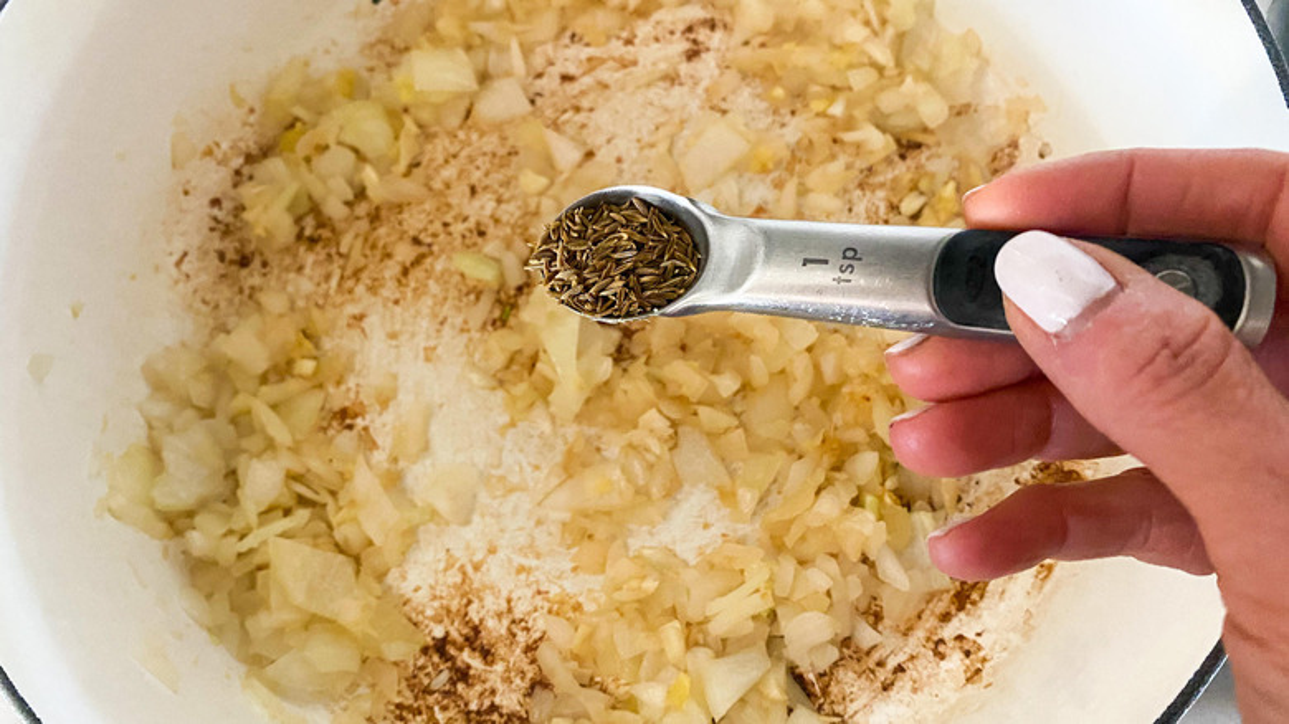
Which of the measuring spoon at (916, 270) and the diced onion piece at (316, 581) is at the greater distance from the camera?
the diced onion piece
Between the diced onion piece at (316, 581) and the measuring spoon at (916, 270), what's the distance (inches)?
5.1 inches
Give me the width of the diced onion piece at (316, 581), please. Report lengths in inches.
0.5 inches
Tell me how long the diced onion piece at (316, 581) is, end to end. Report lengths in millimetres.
23 millimetres
